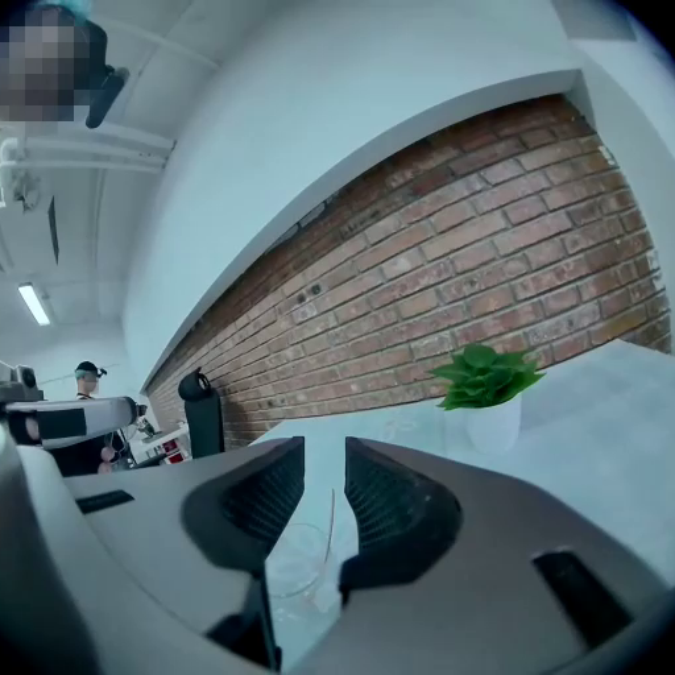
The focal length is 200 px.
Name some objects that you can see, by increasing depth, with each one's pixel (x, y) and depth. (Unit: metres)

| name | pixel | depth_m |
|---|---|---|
| green potted plant | [487, 385] | 0.215 |
| black office chair | [202, 404] | 0.991 |

